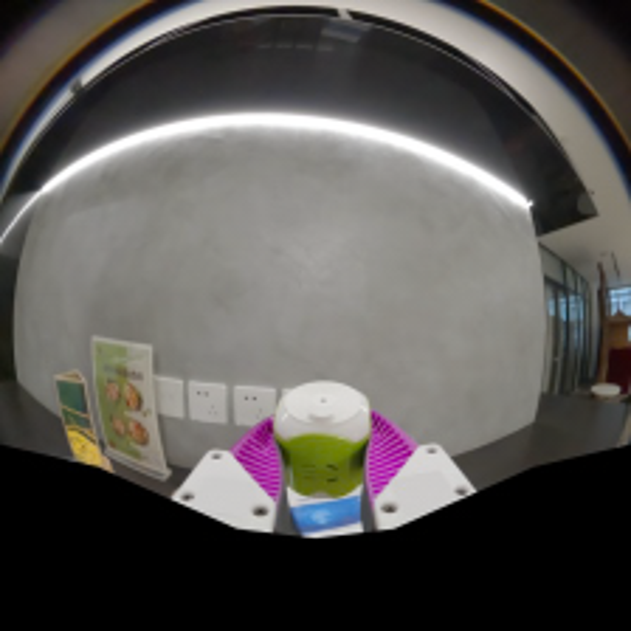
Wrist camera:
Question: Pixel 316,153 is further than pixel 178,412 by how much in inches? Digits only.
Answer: 3.9

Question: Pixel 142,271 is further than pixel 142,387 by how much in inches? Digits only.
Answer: 2.7

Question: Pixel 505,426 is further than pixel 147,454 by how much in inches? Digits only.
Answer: 8.0

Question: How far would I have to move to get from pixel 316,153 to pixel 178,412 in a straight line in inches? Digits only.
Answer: 28.3

